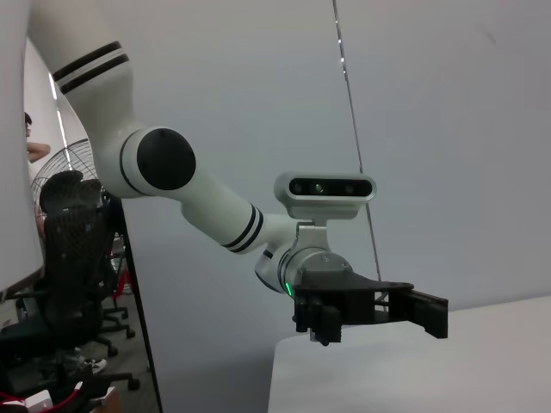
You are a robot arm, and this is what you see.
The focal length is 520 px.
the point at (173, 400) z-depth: 96.8 cm
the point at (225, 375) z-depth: 95.8 cm
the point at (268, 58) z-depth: 86.7 cm
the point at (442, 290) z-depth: 90.7 cm
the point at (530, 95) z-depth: 85.0 cm
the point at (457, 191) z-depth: 87.6 cm
